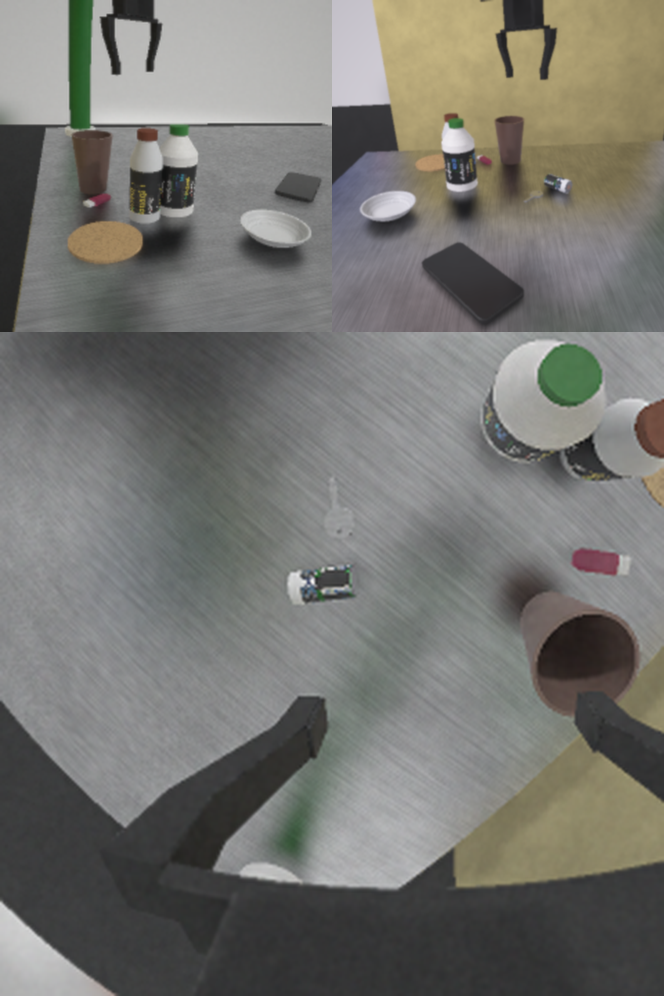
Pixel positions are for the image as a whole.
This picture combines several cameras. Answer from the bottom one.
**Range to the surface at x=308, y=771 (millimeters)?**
431 millimeters

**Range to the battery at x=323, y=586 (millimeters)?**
334 millimeters

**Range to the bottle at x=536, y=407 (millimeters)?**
180 millimeters

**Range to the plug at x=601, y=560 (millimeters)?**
289 millimeters

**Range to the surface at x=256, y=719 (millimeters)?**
423 millimeters

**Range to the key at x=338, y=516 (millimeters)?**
335 millimeters

